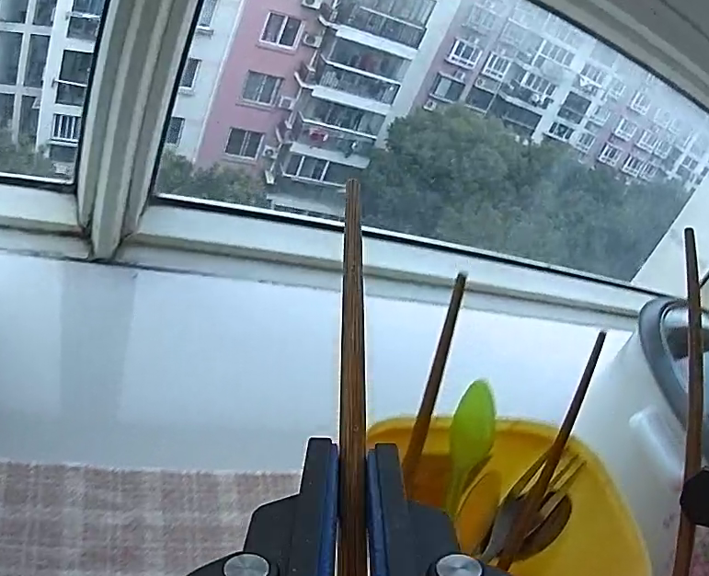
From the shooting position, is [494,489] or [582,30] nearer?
[494,489]

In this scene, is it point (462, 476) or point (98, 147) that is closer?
point (462, 476)

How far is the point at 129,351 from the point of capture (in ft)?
1.244

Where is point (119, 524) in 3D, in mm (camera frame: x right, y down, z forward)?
(-131, 131, 277)

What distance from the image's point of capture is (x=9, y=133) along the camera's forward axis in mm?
409

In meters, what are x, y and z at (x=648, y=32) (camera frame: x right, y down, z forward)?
(0.266, -0.234, 0.428)

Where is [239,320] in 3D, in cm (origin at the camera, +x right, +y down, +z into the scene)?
(-9.2, 2.6, 45.1)

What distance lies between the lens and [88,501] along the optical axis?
0.279 meters

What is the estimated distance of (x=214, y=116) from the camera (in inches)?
17.99

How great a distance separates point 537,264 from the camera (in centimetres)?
69.0

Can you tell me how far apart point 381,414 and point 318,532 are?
0.346 m

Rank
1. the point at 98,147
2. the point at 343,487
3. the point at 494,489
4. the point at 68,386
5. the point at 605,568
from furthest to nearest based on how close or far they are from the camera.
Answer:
the point at 98,147, the point at 68,386, the point at 494,489, the point at 605,568, the point at 343,487

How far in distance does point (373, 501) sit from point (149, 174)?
421 mm

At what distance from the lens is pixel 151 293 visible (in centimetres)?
43.4

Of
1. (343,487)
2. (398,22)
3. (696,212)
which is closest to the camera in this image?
(343,487)

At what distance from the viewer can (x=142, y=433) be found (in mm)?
332

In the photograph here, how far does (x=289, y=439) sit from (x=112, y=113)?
0.269 meters

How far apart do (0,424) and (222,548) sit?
0.512 feet

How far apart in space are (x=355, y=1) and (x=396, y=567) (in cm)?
44.0

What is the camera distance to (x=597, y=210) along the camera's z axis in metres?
0.656

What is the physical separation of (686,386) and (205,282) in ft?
1.262

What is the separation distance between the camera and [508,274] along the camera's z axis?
652 millimetres

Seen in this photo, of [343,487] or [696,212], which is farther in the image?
[696,212]
